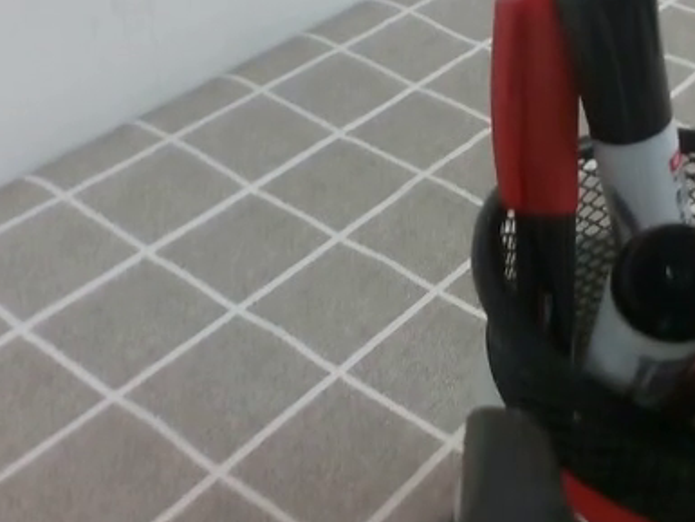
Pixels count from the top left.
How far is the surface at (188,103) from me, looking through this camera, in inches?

16.0 inches

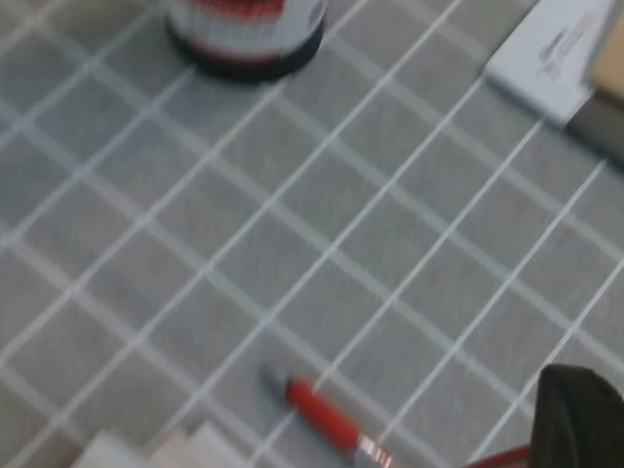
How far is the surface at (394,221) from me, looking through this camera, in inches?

14.6 inches

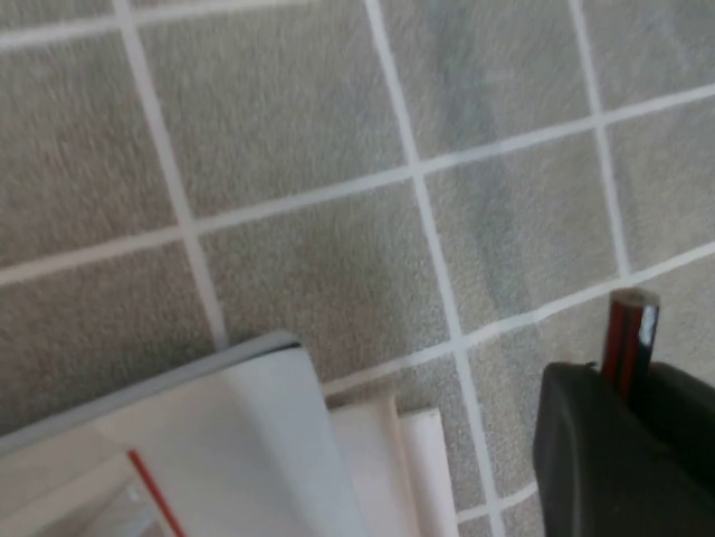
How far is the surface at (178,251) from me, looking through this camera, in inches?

5.1 inches

